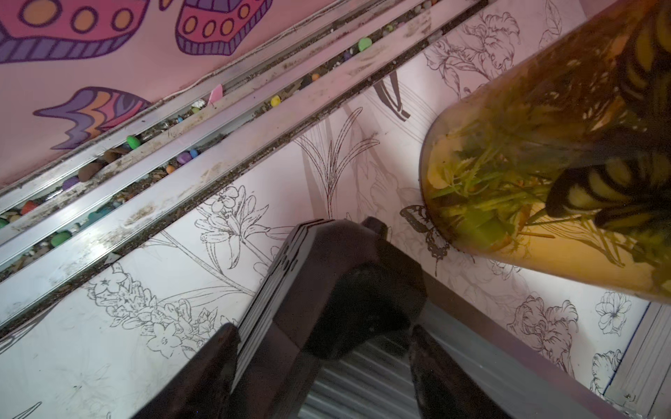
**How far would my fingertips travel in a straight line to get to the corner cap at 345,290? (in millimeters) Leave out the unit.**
23

